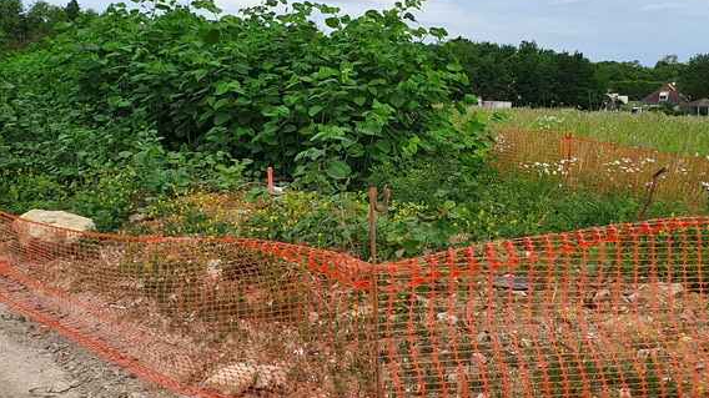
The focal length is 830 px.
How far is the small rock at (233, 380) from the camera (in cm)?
408.6
